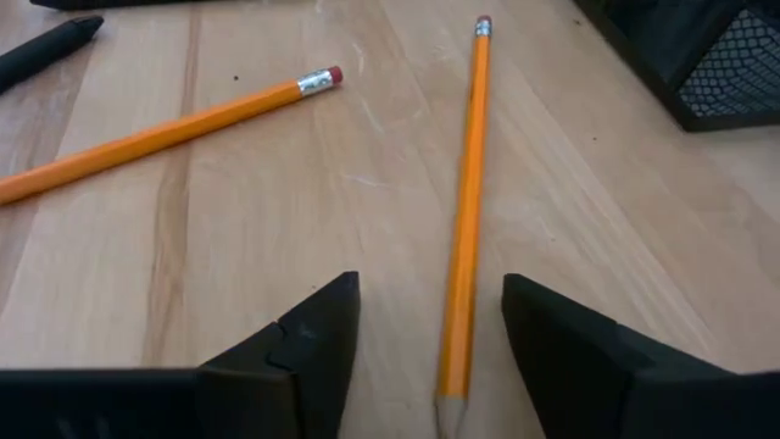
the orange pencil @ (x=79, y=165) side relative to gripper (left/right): left
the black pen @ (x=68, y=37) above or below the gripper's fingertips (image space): above
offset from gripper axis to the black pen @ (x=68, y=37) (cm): 15.6 to the left, 7.1 up
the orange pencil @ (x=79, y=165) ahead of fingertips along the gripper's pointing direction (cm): 3.7
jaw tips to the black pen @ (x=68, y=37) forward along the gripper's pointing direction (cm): 9.7
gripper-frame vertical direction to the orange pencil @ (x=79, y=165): up
